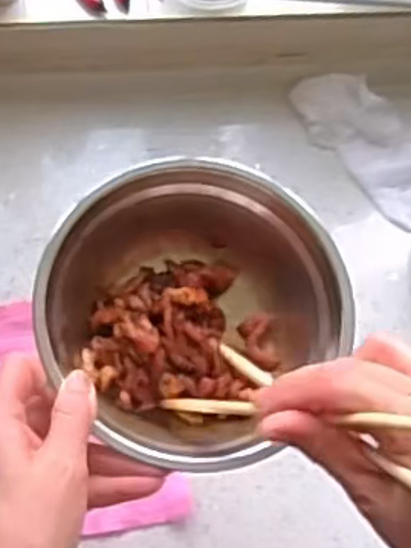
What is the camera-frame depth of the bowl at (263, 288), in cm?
49.1
